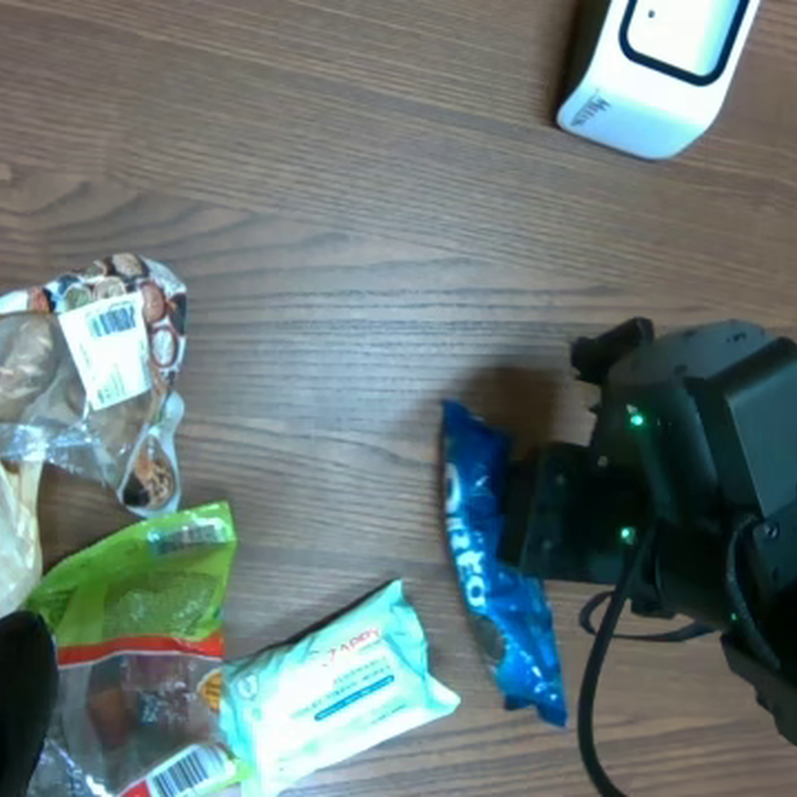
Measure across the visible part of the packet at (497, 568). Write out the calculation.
Physical size ≈ 18.8 cm
Opposite edges: (458, 403), (530, 704)
Size in pixels = √((530 - 458)² + (704 - 403)²) = 309 px
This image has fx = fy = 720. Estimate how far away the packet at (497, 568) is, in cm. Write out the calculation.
Depth = focal length · physical size / size in pixels = 720 · 18.8 / 309 = 43.8 cm
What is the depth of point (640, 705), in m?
0.48
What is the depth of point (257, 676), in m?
0.40
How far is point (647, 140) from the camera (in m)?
0.47
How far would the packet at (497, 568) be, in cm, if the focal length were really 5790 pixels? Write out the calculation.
Depth = focal length · physical size / size in pixels = 5790 · 18.8 / 309 = 352.3 cm
